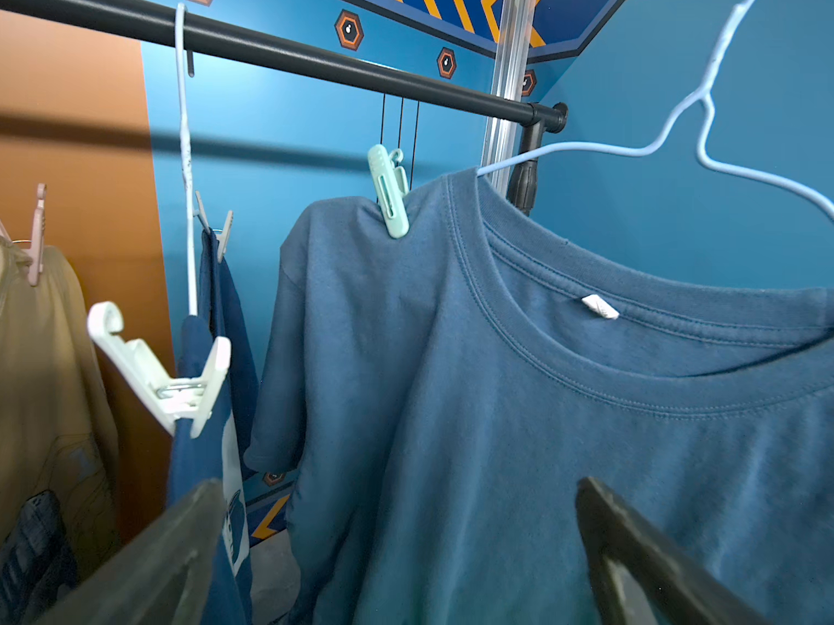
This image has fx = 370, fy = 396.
[request] Can you confirm the jaws are lined up with the mint clothespin seen at (389,196) to within 2 in?
A: Yes B: No
[reply] A
